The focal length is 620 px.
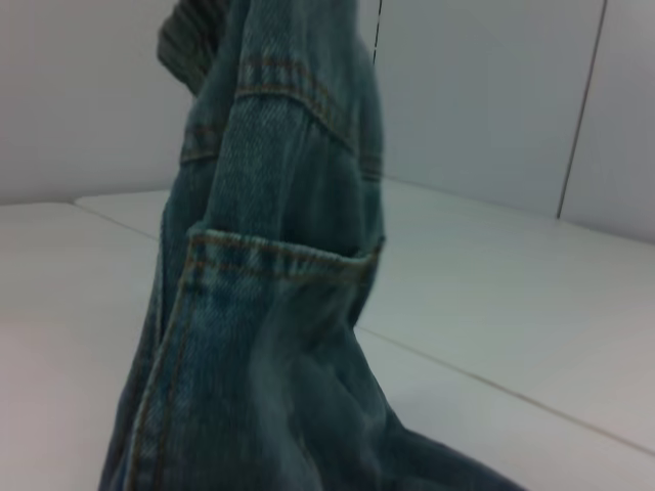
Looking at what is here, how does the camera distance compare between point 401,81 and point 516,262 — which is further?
point 401,81

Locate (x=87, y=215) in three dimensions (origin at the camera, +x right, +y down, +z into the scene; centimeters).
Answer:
(-28.0, -3.6, 71.1)

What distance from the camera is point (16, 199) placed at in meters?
0.727

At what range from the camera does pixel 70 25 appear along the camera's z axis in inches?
28.18

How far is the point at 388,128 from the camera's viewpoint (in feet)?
3.699

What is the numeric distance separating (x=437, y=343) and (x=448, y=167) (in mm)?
644

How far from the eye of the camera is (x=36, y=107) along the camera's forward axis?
714mm

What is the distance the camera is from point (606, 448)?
35.5 cm

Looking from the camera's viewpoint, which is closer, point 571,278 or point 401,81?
point 571,278

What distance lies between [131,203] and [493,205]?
58.0cm

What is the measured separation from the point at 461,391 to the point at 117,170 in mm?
581

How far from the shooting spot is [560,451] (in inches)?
13.67

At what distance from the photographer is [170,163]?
0.868 metres

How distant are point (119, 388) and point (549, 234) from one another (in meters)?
0.695

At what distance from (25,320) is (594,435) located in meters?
0.374

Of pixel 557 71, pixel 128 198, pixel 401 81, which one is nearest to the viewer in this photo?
pixel 128 198

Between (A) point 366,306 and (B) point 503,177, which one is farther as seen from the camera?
(B) point 503,177

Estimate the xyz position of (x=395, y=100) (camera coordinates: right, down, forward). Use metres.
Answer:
(0.111, -0.262, 1.109)

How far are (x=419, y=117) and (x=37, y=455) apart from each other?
905 millimetres

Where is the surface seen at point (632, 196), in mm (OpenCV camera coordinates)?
(430, -72, 900)

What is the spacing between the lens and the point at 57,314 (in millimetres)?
443

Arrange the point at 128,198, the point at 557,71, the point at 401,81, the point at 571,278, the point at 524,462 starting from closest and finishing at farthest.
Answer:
the point at 524,462
the point at 571,278
the point at 128,198
the point at 557,71
the point at 401,81

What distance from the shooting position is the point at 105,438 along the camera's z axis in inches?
12.20
